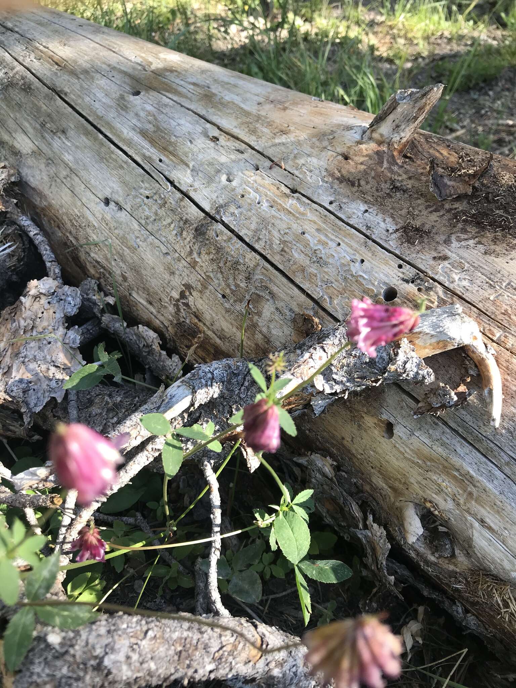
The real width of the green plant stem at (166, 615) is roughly 0.002 m.
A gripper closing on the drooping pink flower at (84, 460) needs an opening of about 0.024 m.
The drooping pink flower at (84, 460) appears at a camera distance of 0.198 m.
